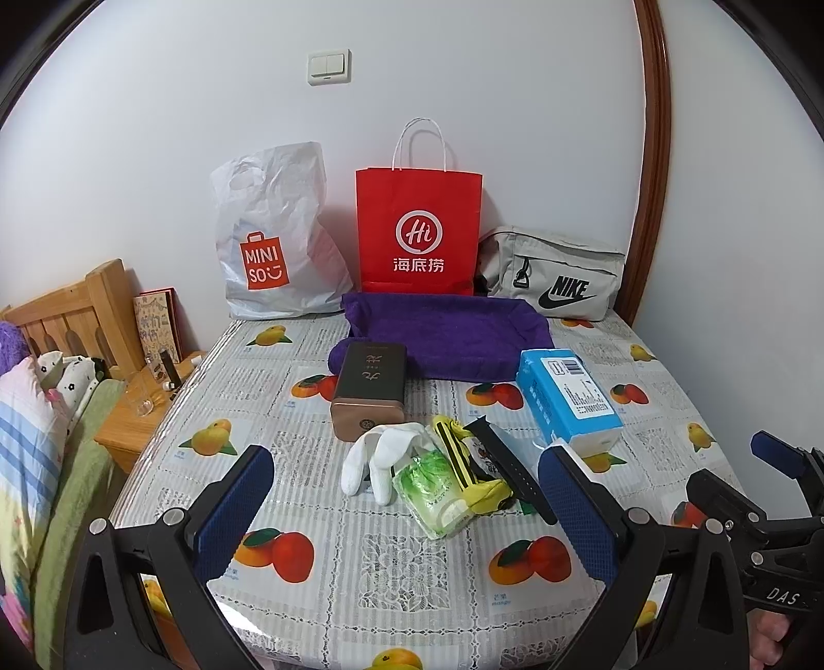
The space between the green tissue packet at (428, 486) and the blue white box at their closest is 5.2 in.
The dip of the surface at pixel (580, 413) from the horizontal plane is 2°.
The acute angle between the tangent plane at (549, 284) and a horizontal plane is 75°.
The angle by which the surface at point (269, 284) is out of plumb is 4°.
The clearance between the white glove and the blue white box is 5.8 in.
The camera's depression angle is 32°.
